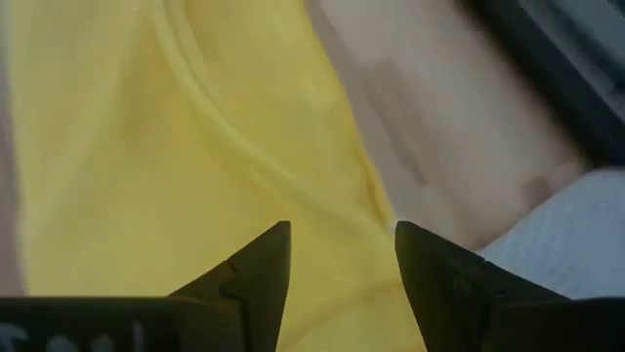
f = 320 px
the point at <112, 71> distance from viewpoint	22.0 cm
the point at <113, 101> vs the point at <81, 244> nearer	the point at <81, 244>
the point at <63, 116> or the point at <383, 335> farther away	the point at <63, 116>
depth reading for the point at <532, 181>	19.3 cm
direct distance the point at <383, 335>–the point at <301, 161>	10.9 cm
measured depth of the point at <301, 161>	19.8 cm
